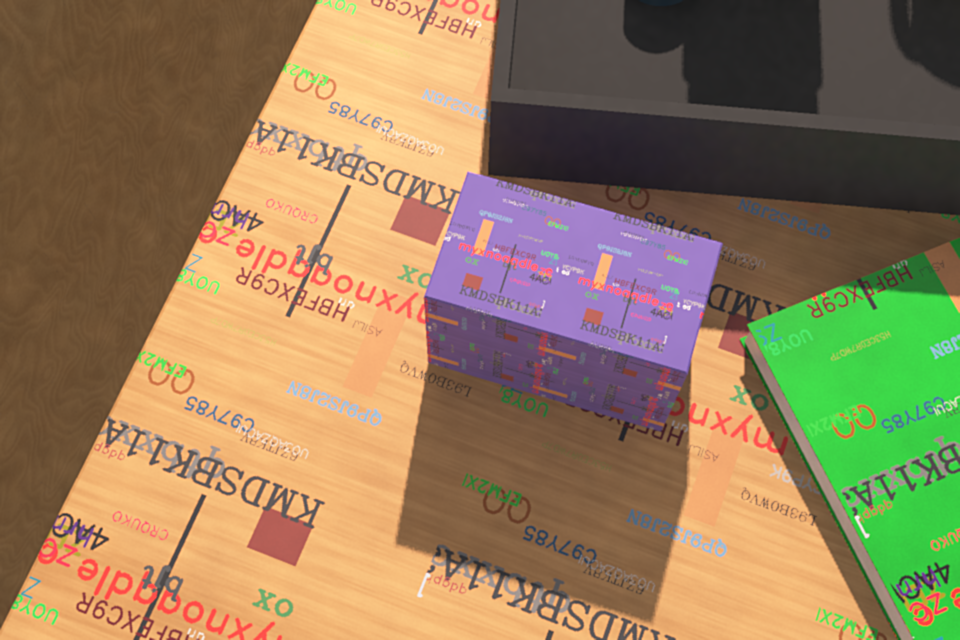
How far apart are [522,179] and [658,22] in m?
0.117

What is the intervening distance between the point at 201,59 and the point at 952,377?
0.657m

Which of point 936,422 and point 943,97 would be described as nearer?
point 936,422

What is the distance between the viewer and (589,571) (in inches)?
25.59

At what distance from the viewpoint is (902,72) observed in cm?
74.3

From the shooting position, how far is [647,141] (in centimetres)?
67.4

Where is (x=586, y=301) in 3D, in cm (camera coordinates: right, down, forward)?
(4.5, -0.8, 60.5)

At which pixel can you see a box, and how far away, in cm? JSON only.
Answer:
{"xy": [567, 300], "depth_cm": 60.6}

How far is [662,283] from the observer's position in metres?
0.609

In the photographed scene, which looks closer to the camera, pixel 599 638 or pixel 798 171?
pixel 599 638

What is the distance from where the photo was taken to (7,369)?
0.961m

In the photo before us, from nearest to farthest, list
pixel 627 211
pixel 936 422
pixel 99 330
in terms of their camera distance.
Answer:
1. pixel 936 422
2. pixel 627 211
3. pixel 99 330

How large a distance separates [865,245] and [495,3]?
231mm

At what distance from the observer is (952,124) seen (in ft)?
2.402

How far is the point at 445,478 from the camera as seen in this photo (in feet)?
2.181

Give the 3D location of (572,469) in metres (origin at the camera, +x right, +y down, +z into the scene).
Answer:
(0.043, 0.070, 0.667)

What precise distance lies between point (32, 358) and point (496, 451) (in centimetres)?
45.7

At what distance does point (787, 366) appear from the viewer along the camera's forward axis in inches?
26.19
